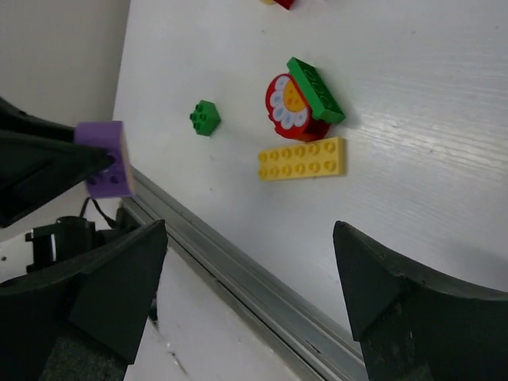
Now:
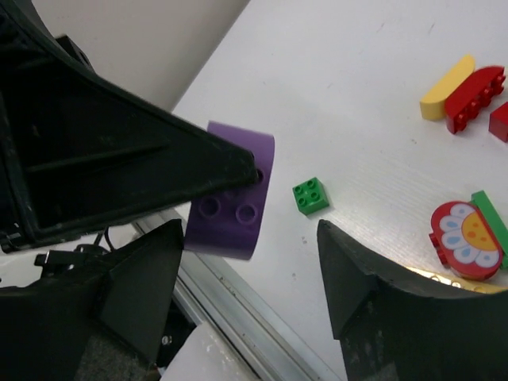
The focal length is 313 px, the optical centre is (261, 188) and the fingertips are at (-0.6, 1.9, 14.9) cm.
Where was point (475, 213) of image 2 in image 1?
[289, 80]
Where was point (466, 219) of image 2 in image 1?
[285, 89]
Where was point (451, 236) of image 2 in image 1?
[278, 110]
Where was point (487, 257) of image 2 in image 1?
[301, 116]
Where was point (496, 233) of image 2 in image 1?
[304, 92]
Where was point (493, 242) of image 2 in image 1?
[302, 101]
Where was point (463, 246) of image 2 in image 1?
[286, 114]
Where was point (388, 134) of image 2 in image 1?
[246, 33]
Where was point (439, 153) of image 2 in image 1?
[281, 34]
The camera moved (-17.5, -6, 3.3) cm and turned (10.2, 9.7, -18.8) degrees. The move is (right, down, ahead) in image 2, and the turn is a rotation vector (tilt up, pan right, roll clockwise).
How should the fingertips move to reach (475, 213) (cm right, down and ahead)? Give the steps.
Match in image 1: (289, 80)
Lens distortion: small
Corrected for the turn = (289, 80) rotated by (-10.2, -9.7, 18.8) degrees = (260, 145)
Parallax in x = 260 − 475 = -215 px
Pixels from centre = 260 − 261 = -1 px
Depth = (focal length × move right − pixels from centre × move ahead) / parallax = (313 × (-17.5) − (-1) × 3.3) / (-215) = (-5477.5 − (-3.3)) / (-215) = -5474.2 / (-215) = 25.5 cm
Right of the camera ≈ 17.7 cm
Down from the camera ≈ 2.1 cm
Offset = (right, down, depth) − fingertips = (17.7, 2.1, 25.5) − (-0.6, 1.9, 14.9) = (18.3, 0.2, 10.6) cm
Is that point where the fingertips would close? no
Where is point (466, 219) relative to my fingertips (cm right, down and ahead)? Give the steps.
Match in image 1: (285, 89)
Lens distortion: small
Corrected for the turn = (285, 89) rotated by (-10.2, -9.7, 18.8) degrees = (253, 151)
Parallax in x = 253 − 466 = -213 px
Pixels from centre = 253 − 261 = -8 px
Depth = (focal length × move right − pixels from centre × move ahead) / parallax = (313 × (-17.5) − (-8) × 3.3) / (-213) = (-5477.5 − (-26.4)) / (-213) = -5451.1 / (-213) = 25.6 cm
Right of the camera ≈ 17.0 cm
Down from the camera ≈ 2.6 cm
Offset = (right, down, depth) − fingertips = (17.0, 2.6, 25.6) − (-0.6, 1.9, 14.9) = (17.6, 0.7, 10.7) cm
Is that point where the fingertips would close? no
